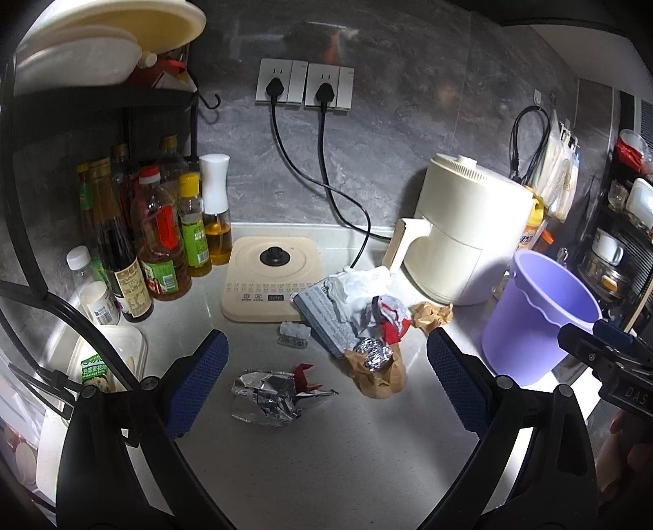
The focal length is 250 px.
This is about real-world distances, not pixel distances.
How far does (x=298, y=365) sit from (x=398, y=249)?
27.3 cm

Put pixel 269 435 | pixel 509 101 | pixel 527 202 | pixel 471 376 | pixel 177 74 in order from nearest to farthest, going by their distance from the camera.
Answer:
pixel 471 376 → pixel 269 435 → pixel 177 74 → pixel 527 202 → pixel 509 101

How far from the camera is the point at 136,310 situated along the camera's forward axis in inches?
11.76

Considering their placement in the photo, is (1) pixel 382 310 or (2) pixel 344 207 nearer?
(1) pixel 382 310

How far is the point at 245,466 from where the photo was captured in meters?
0.19

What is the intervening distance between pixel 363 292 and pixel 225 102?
41.1 cm

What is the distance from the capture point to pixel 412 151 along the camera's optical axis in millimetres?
486

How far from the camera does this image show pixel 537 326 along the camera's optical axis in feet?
0.76

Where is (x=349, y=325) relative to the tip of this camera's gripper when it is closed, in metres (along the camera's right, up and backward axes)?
(0.033, -0.052, -0.208)

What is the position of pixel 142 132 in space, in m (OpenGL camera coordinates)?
(-0.356, 0.252, -0.343)

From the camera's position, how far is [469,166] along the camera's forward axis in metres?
0.35

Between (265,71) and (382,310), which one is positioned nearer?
(382,310)

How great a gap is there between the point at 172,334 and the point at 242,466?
0.21m

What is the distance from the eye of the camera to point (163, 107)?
0.33 metres

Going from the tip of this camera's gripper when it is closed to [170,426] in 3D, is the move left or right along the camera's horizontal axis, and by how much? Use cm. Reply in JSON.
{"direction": "left", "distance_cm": 4.7}

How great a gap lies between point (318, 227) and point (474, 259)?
0.33 meters

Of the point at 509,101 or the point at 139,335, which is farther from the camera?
the point at 509,101

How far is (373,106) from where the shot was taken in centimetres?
41.9

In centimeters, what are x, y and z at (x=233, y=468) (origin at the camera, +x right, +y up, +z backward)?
(-9.6, -21.4, -18.0)

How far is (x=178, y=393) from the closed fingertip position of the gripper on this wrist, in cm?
8.3

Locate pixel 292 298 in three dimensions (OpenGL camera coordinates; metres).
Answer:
(-0.050, -0.055, -0.378)

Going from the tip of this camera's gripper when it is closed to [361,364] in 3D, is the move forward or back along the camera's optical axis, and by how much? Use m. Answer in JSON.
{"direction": "forward", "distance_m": 0.149}

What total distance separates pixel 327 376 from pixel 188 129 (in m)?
0.47

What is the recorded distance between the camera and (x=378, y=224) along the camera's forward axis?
575mm

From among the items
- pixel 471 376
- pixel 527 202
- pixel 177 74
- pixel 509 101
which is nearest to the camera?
pixel 471 376

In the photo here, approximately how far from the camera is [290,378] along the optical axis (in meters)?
0.27

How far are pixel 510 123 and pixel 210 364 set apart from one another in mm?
776
